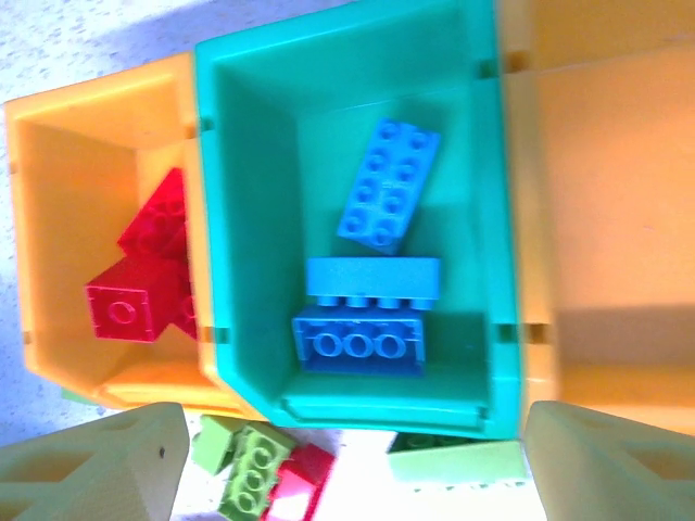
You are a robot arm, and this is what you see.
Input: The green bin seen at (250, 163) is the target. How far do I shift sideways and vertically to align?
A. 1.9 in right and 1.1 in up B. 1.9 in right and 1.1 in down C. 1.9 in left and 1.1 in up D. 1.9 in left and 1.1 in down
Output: C
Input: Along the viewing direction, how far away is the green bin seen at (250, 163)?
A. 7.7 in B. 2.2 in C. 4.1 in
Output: A
